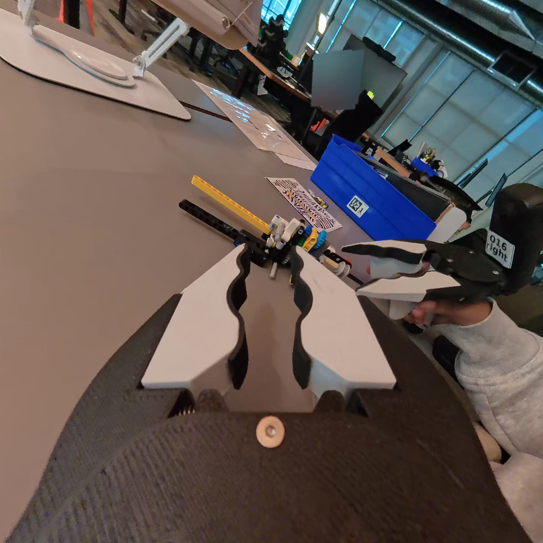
1. how far is the spot at (376, 398) from the spot at (496, 14) in real life
No need to be exact.
603 centimeters
2. Would you say the spot at (257, 174) or the spot at (455, 467) is farther from the camera?
the spot at (257, 174)
3. what depth is the spot at (10, 255) at
No need to be exact.
14 centimeters
4. Say the depth of the spot at (496, 14). No need to be exact.
340 centimeters
